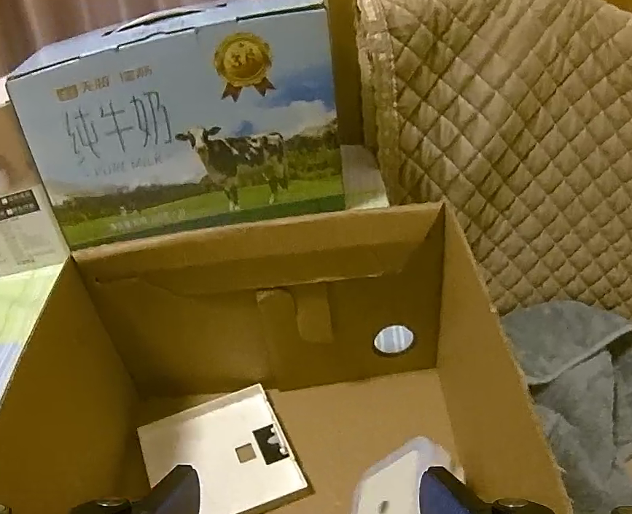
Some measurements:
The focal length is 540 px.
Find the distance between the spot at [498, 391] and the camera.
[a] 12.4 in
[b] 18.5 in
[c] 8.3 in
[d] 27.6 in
c
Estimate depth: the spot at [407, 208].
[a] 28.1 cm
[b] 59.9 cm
a
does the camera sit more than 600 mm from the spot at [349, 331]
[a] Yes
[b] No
b
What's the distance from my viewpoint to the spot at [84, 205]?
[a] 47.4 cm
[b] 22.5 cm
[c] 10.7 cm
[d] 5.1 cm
a
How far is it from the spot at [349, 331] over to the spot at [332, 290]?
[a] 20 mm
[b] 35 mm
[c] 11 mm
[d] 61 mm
b
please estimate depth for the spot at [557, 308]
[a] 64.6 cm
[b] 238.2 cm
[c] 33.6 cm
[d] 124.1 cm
a
